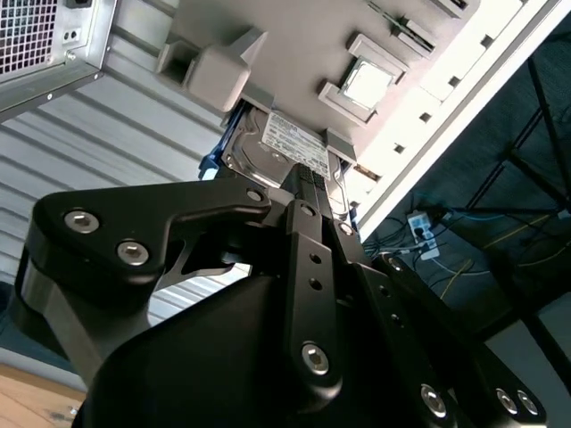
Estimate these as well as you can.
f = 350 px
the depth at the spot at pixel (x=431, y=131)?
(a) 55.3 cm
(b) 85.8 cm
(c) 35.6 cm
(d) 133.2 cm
c
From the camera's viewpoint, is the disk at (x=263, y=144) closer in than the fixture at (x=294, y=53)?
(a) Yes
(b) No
a
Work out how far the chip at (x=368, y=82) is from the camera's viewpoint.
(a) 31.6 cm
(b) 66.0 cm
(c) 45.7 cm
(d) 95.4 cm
a
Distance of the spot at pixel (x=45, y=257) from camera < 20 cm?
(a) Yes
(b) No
a
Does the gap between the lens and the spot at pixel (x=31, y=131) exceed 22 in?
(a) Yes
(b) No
b
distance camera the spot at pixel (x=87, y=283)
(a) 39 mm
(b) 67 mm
b
